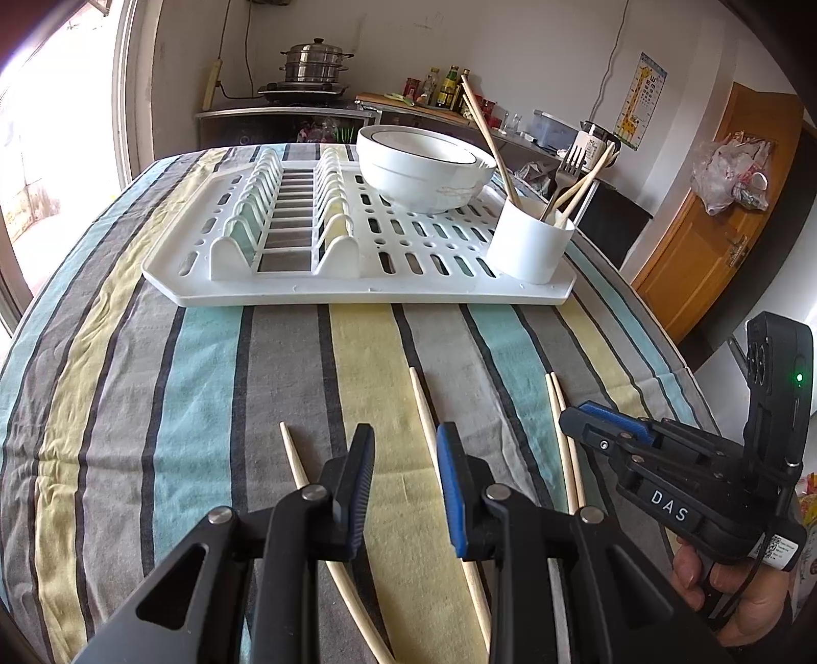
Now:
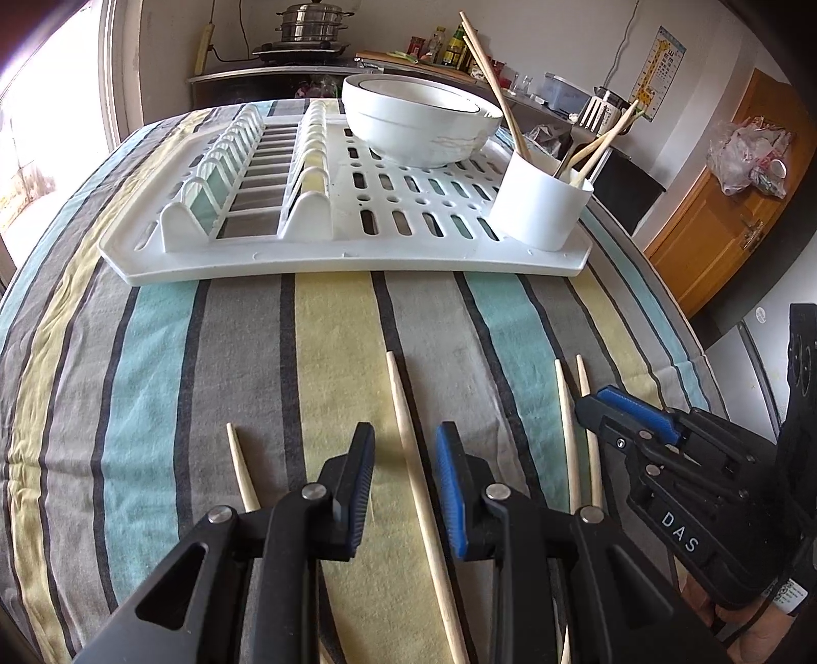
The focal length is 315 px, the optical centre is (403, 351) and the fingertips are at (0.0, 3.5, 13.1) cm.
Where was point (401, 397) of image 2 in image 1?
[423, 402]
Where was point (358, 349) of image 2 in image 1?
[386, 366]
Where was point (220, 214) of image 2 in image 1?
[257, 250]
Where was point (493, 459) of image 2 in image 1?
[498, 452]
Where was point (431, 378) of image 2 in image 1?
[445, 388]
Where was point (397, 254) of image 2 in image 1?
[412, 290]
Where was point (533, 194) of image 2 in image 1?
[523, 235]
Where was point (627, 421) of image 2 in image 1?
[608, 427]
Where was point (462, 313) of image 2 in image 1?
[467, 337]
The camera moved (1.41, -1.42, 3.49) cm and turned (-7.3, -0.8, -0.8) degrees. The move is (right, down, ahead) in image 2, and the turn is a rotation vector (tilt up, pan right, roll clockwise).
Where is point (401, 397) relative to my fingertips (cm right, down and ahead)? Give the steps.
Match in image 1: (423, 402)
Lens distortion: small
Without the rotation = (423, 402) rotated by (7.3, 0.8, 0.8) degrees = (427, 362)
Parallax in y = 362 - 397 = -35 px
Pixels from centre = 362 - 351 = 11 px
Depth = (focal length * move down - pixels from centre * move ahead) / parallax = (315 * (-1.42) - 11 * 3.49) / (-35) = (-447.3 - 38.39) / (-35) = -485.69 / (-35) = 13.9 cm
Right of the camera = (x - centre x) * depth / focal length = (401 - 403) * 13.9 / 315 = -0.1 cm
Down from the camera = (y - centre y) * depth / focal length = (397 - 351) * 13.9 / 315 = 2.0 cm
From the fingertips = (right, down, depth) - fingertips = (-0.1, 2.0, 13.9) - (0.0, 3.5, 13.1) = (-0.1, -1.5, 0.8) cm
Would closing now pinch that exact spot? maybe
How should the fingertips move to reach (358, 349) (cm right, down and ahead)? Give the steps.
Match in image 1: (386, 366)
Lens distortion: small
Without the rotation = (386, 366) rotated by (7.3, 0.8, 0.8) degrees = (390, 326)
Parallax in x = 390 - 358 = 32 px
Pixels from centre = 390 - 403 = -13 px
Depth = (focal length * move right - pixels from centre * move ahead) / parallax = (315 * 1.41 - (-13) * 3.49) / 32 = (444.15 - (-45.37)) / 32 = 489.52 / 32 = 15.3 cm
Right of the camera = (x - centre x) * depth / focal length = (358 - 403) * 15.3 / 315 = -2.2 cm
Down from the camera = (y - centre y) * depth / focal length = (349 - 351) * 15.3 / 315 = -0.1 cm
From the fingertips = (right, down, depth) - fingertips = (-2.2, -0.1, 15.3) - (0.0, 3.5, 13.1) = (-2.2, -3.6, 2.2) cm
Would closing now pinch that exact spot? no
